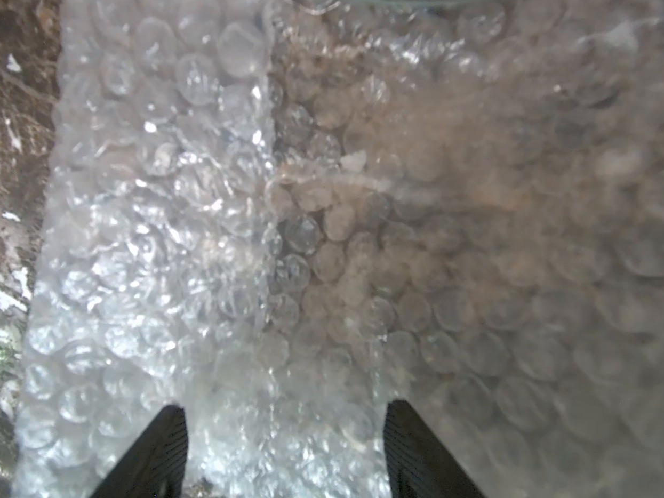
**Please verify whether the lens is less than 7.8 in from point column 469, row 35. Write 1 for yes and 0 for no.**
1

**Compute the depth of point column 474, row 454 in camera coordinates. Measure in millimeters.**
123 mm

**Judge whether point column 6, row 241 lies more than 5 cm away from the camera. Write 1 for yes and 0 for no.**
1

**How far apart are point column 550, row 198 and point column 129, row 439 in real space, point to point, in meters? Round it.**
0.16 m

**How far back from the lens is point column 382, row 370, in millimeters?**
117 mm

